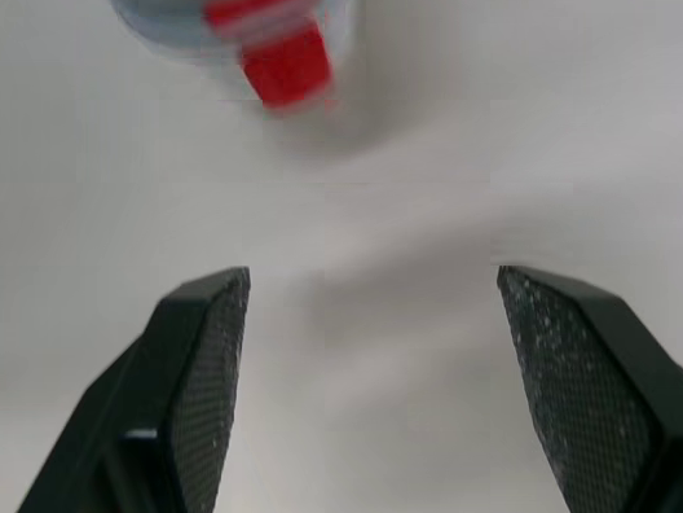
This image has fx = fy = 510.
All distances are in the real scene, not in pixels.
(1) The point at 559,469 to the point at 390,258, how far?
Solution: 2.4 inches
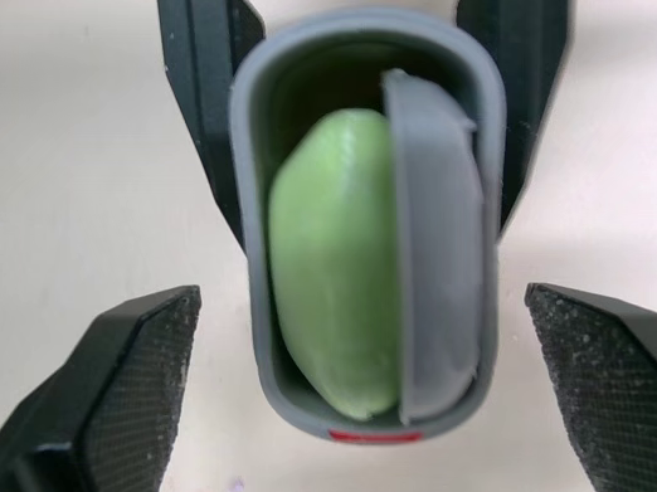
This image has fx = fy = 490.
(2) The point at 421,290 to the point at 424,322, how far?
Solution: 0.2 inches
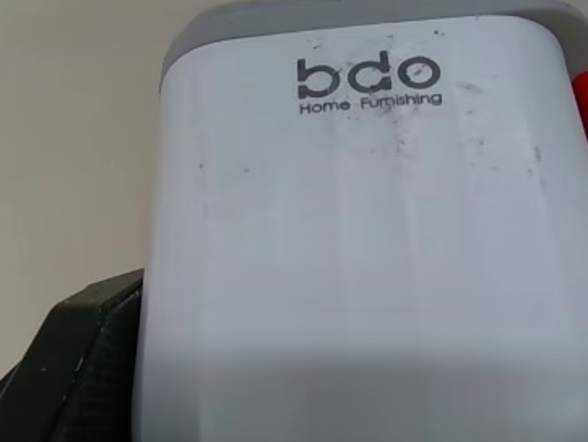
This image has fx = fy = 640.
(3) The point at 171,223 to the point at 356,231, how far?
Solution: 0.9 inches
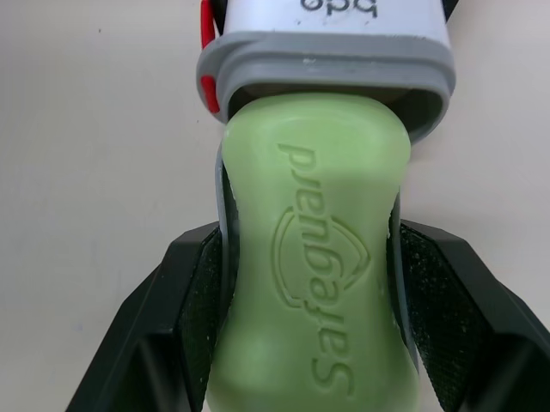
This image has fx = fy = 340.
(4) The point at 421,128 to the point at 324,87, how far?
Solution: 1.2 inches
